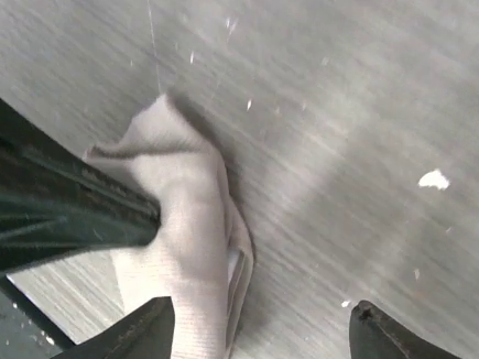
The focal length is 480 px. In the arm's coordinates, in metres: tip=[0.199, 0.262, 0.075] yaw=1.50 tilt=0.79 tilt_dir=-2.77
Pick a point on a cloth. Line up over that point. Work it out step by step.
Cloth: at (193, 267)
Where the gripper would land: (318, 269)
Gap right in the image ≈ -0.039 m
Gap up in the image ≈ 0.004 m
Image right, in the arm's axes = (cos(yaw), sin(yaw)) = (cos(1.50), sin(1.50)) = (0.071, 0.997)
Image up, in the arm's axes = (-sin(yaw), cos(yaw)) = (-0.997, 0.071)
Move = gap right × image right + gap up × image up = -0.039 × (0.071, 0.997) + 0.004 × (-0.997, 0.071) = (-0.007, -0.039) m
Goal = tip + move = (0.199, 0.262) + (-0.007, -0.039) = (0.192, 0.223) m
Length of the move = √((-0.007)² + (-0.039)²) = 0.040 m
Lined up before the move (within 0.02 m)? 0.040 ≥ 0.02, so no
